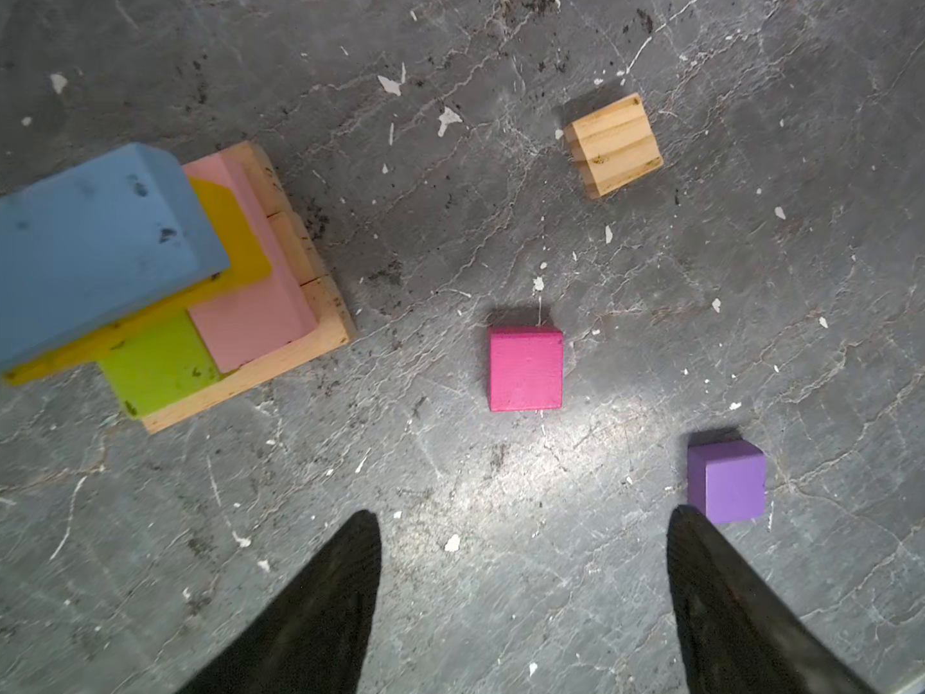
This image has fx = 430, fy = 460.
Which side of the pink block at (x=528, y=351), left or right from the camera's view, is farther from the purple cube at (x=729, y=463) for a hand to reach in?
left
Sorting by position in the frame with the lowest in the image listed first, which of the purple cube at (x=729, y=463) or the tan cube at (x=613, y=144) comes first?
the purple cube
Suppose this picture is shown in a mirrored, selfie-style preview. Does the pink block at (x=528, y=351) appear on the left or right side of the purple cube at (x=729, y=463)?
right
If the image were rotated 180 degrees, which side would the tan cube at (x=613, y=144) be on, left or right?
left
